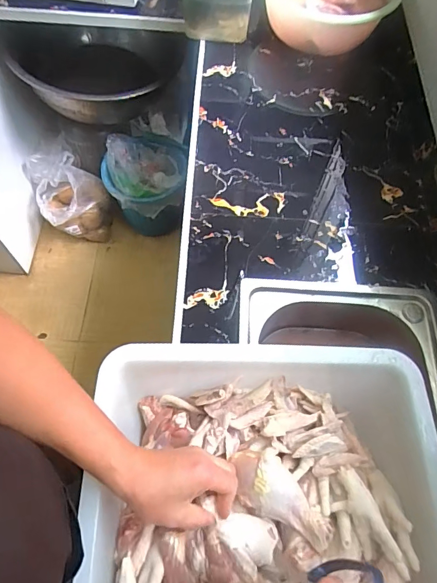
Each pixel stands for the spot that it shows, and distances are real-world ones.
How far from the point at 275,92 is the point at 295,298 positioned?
40.8cm

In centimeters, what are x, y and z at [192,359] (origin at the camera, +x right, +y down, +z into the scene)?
(-3.1, 8.1, 48.6)

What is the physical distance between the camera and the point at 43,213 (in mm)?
1316

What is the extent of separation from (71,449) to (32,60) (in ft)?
3.08

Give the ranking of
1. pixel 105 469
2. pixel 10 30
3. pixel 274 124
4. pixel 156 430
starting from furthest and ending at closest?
1. pixel 10 30
2. pixel 274 124
3. pixel 156 430
4. pixel 105 469

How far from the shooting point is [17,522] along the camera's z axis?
27.2 cm

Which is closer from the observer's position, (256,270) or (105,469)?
(105,469)

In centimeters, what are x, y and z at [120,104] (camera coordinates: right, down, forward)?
(-24.3, -46.4, 101.1)

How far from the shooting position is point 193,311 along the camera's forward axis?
0.67m

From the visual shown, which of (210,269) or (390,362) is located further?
(210,269)

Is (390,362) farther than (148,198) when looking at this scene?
No

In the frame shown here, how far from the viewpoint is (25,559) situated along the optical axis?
0.897 ft

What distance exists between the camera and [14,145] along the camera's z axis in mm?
1183

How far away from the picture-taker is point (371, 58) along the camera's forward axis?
0.75 metres

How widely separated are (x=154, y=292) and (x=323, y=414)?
0.97m

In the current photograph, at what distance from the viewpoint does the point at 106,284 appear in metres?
1.42

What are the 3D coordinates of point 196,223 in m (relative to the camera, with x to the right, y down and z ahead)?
(-0.038, -0.119, 0.717)

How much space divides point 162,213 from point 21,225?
449 millimetres

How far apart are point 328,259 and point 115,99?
669 mm

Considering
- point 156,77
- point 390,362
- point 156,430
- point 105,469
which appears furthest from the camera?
point 156,77

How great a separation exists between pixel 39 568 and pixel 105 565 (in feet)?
0.56

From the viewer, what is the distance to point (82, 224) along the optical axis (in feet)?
4.51

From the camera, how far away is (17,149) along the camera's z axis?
47.23 inches
